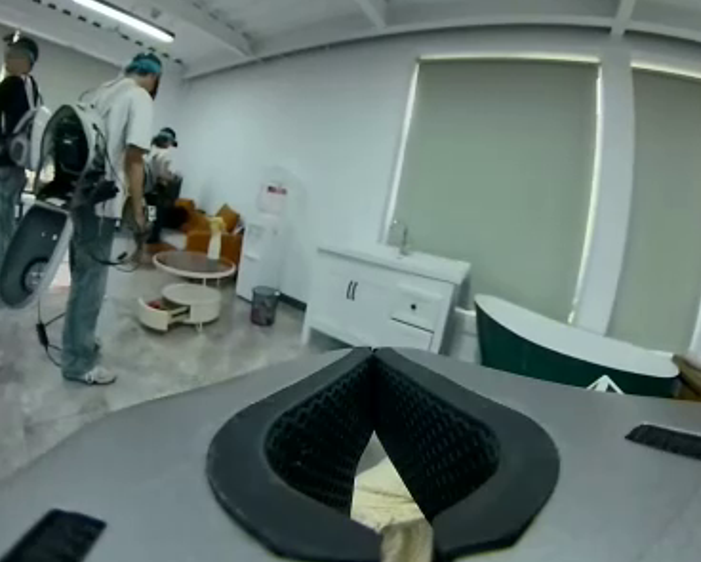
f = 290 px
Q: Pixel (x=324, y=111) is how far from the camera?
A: 246.0 cm.
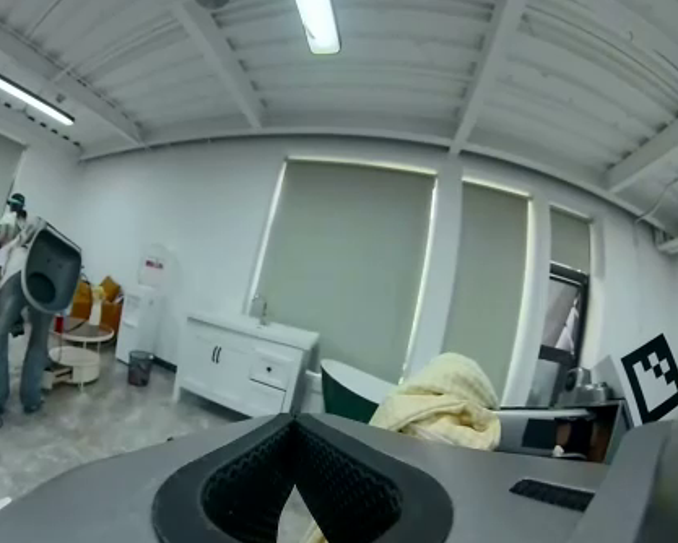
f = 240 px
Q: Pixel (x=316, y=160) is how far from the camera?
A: 245.8 cm.
